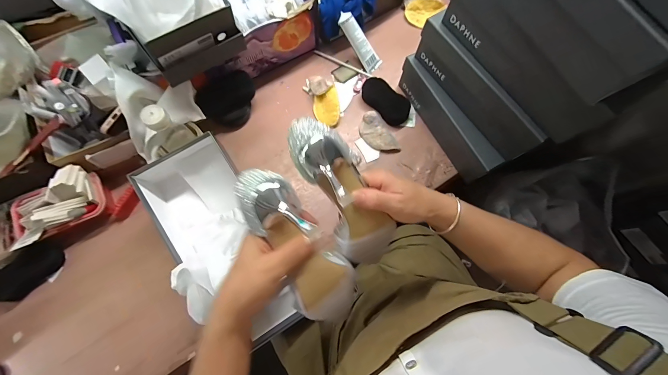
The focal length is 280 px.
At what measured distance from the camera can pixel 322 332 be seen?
0.529 meters

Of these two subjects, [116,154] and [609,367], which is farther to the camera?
[116,154]

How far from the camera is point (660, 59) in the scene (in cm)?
27.5

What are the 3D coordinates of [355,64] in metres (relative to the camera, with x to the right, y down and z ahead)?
(0.055, -0.310, 0.708)

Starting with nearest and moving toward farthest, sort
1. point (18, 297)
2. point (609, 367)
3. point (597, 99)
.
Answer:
point (609, 367)
point (597, 99)
point (18, 297)

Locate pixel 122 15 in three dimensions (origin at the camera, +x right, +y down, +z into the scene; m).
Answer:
(-0.312, -0.254, 0.414)

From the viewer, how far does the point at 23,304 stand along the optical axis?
55.3cm

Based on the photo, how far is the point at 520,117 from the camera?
1.514ft

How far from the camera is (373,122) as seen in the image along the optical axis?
65.1cm

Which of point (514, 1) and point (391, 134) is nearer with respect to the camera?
point (514, 1)

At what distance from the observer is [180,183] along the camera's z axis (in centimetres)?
58.6

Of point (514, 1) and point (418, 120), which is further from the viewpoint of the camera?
point (418, 120)

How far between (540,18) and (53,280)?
94.3 centimetres

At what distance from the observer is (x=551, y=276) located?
33.8cm

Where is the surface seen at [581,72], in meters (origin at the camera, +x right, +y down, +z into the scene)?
(0.302, -0.140, 0.342)

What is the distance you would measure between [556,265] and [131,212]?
2.500 ft

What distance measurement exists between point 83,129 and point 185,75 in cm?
26.3

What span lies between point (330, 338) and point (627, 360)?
417 millimetres

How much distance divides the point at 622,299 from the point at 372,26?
0.782 meters

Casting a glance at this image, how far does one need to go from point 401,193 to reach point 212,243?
32.8 cm

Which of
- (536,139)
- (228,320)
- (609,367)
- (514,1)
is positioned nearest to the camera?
(609,367)

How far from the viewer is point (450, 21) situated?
49.2cm

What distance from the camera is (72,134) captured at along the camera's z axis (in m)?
0.587
